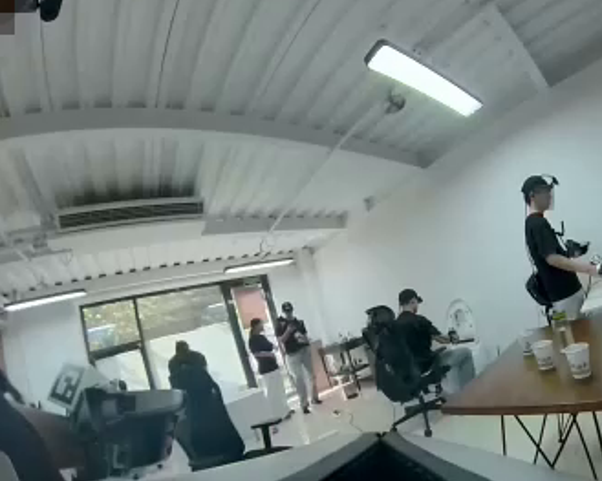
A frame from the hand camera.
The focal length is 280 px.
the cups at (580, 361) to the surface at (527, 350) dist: 42.5 centimetres
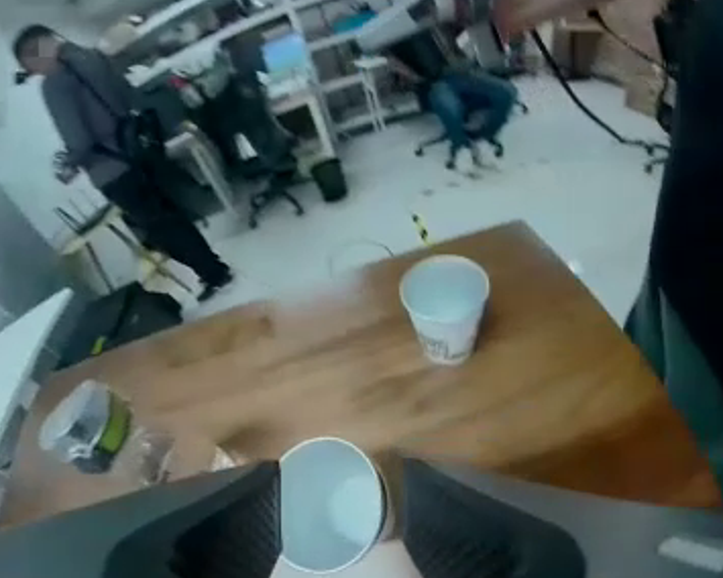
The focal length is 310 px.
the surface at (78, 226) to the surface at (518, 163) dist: 277.0 centimetres
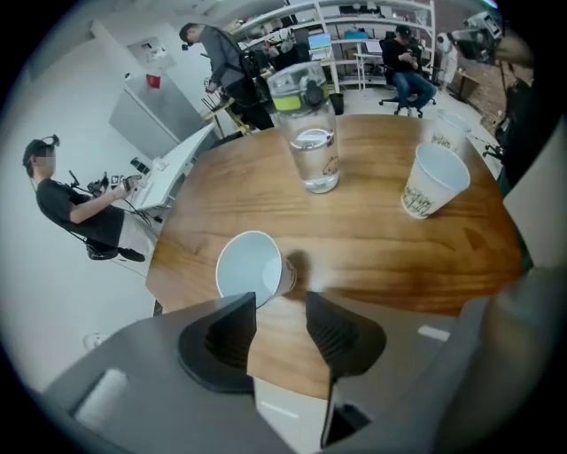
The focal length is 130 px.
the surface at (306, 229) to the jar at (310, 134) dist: 13.6 centimetres
